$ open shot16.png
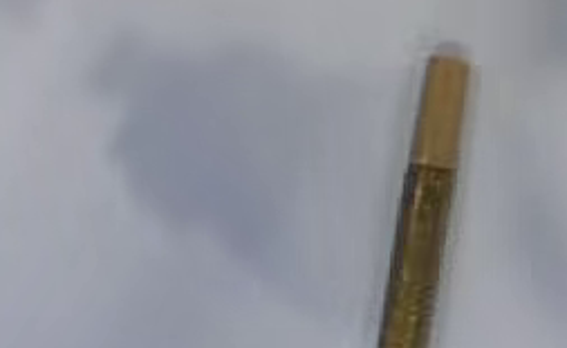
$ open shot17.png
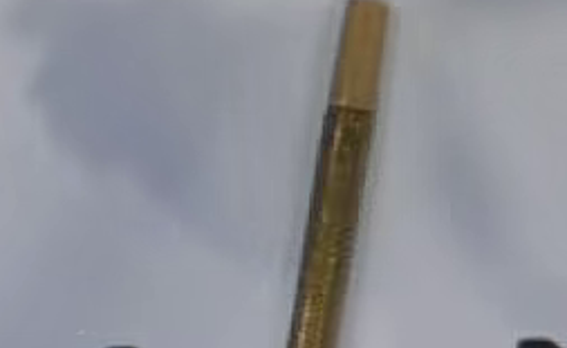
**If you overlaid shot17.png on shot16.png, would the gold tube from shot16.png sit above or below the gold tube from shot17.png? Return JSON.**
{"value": "below"}

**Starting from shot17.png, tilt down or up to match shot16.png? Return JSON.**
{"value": "up"}

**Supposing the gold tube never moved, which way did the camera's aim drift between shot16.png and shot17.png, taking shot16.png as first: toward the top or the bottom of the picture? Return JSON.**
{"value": "the bottom"}

